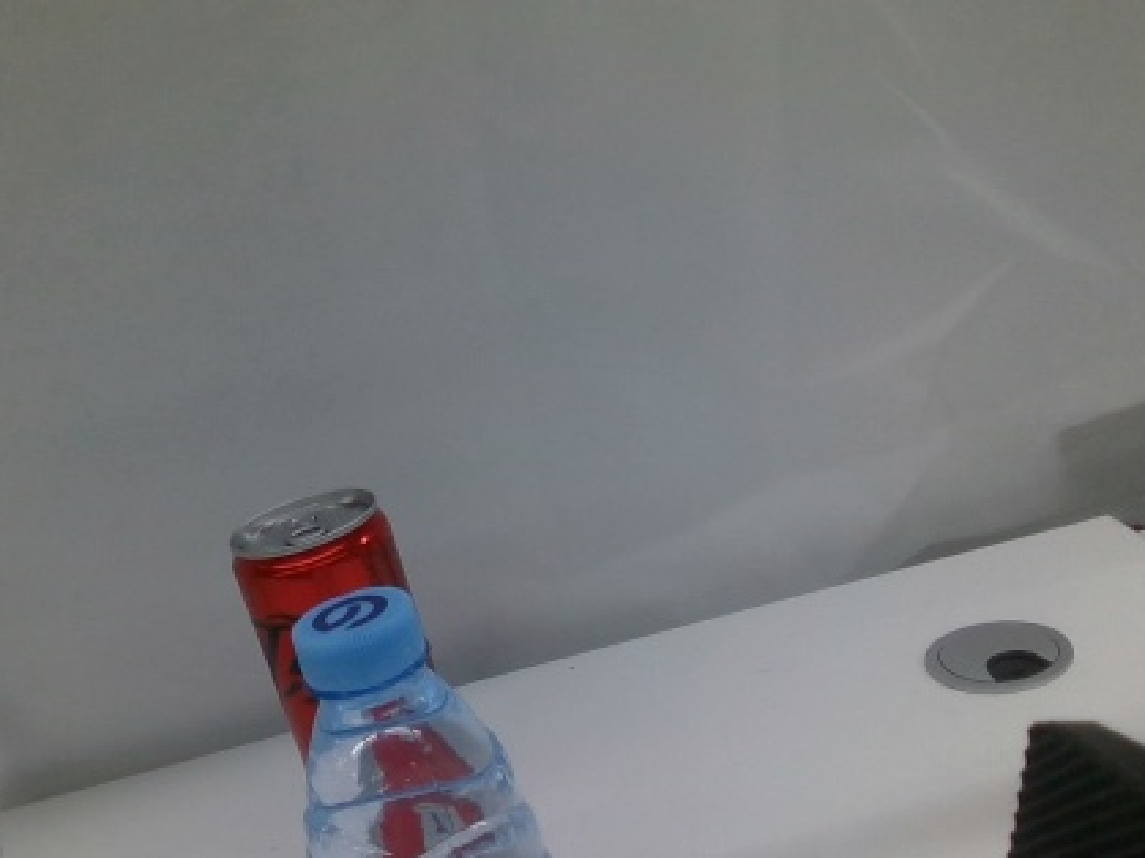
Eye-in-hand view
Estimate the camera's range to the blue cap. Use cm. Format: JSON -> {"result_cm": 29.3}
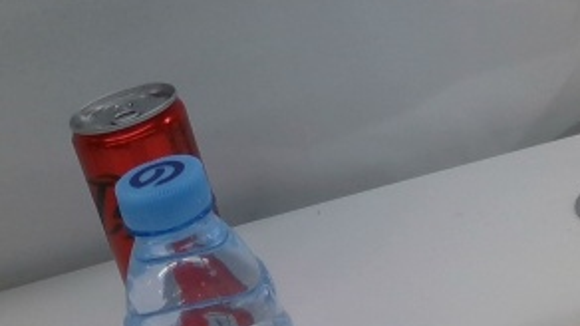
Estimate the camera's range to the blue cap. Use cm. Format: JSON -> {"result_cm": 29.4}
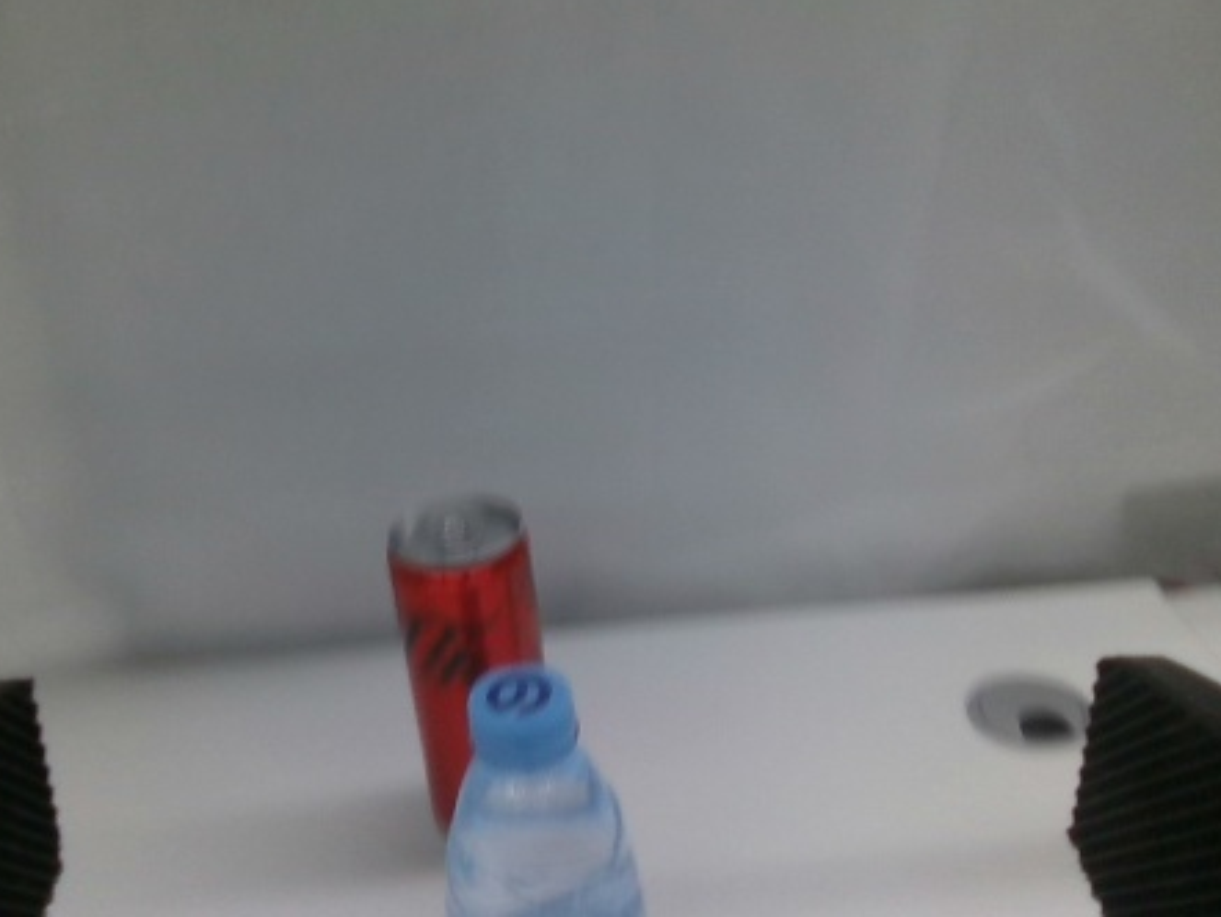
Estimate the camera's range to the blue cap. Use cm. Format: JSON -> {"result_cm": 35.8}
